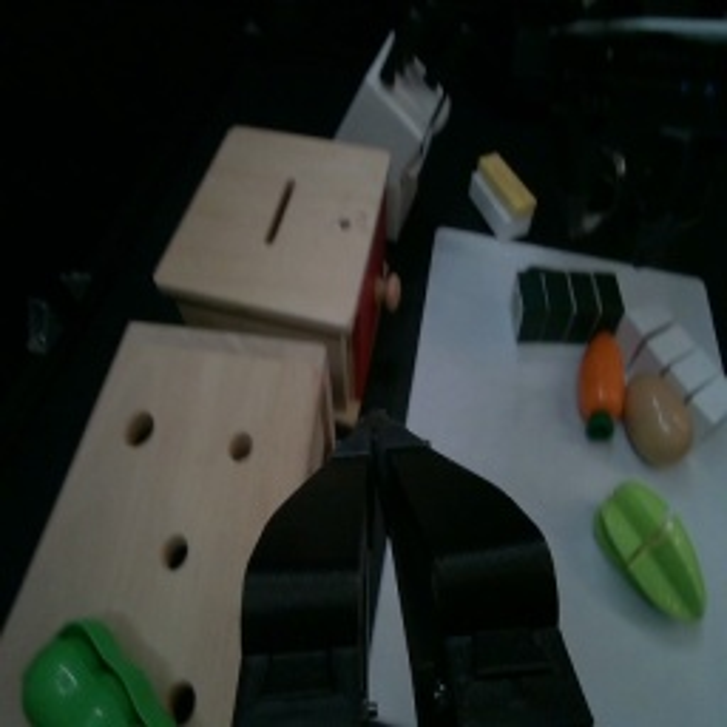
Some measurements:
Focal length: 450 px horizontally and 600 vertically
<question>How far away does the tan blocks at (211, 370) sit from the point where this was shot? (Unit: cm) Digits only.</question>
<answer>25</answer>
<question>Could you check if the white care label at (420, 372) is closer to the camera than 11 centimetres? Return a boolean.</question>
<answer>white care label not visible</answer>
<question>Work out how far pixel (89, 291) is from the camera's viewpoint. (Unit: cm) Digits only.</question>
<answer>45</answer>
